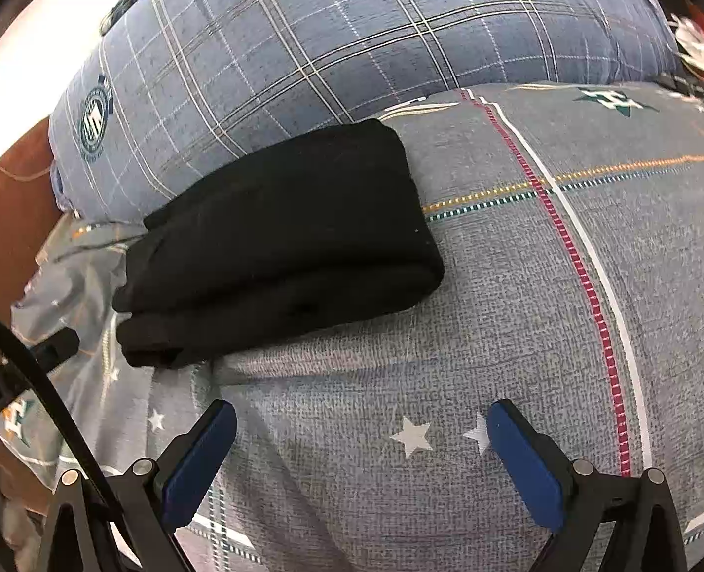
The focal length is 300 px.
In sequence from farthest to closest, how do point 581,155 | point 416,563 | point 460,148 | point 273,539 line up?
1. point 460,148
2. point 581,155
3. point 273,539
4. point 416,563

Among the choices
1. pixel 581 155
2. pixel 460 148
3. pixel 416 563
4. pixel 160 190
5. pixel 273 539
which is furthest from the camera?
pixel 160 190

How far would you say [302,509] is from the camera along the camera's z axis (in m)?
0.110

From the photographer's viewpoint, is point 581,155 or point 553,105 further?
point 553,105

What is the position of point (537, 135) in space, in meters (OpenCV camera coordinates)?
(0.143, -0.122, 0.185)

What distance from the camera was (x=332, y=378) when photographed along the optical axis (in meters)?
0.144

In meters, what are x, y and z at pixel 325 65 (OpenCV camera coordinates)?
(-0.036, -0.291, 0.322)

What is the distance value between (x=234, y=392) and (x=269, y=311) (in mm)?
65

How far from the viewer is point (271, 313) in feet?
0.455

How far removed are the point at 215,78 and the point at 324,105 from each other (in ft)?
0.564

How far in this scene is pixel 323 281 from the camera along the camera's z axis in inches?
5.19

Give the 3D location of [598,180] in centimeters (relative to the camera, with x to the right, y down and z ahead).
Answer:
(15.5, -7.2, 13.8)

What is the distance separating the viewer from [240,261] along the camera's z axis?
0.440ft

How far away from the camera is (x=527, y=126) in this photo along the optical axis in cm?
19.8

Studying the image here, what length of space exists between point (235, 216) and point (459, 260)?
117 millimetres

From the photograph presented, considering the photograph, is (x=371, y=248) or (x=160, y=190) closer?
(x=371, y=248)

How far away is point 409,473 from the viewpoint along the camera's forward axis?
105 mm

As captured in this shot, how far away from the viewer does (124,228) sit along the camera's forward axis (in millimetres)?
469

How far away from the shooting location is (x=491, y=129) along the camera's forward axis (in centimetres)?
21.0

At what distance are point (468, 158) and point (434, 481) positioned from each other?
8.02 inches

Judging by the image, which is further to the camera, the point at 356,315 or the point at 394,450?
the point at 356,315

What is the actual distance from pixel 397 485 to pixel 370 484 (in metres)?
0.012

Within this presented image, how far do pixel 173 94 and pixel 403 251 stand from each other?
47.0 cm
